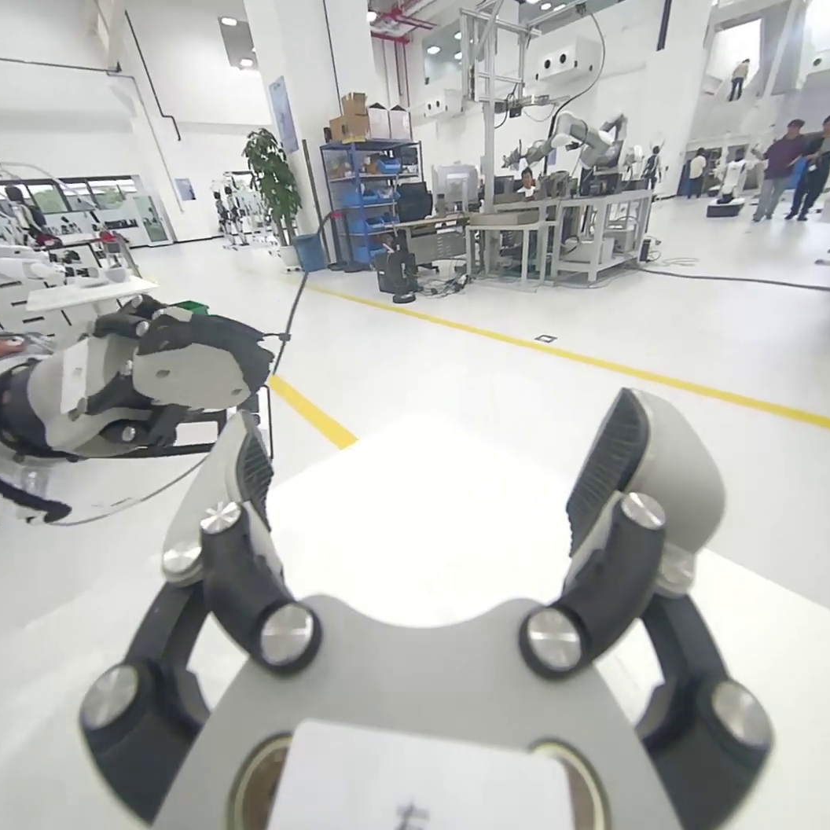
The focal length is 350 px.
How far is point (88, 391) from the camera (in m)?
0.174
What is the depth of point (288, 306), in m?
3.743
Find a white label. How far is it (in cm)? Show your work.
Location: (346, 776)
Endpoints: (283, 775), (566, 775)
Span in the image = 566 − 283 = 283 px
Real span ≈ 3.5 cm
Distance from the camera = focal length × real span ÷ span in the image = 350 × 3.5 ÷ 283 = 4.3 cm
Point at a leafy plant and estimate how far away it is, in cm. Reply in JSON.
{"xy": [269, 165], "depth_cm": 466.3}
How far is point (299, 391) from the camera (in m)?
2.104
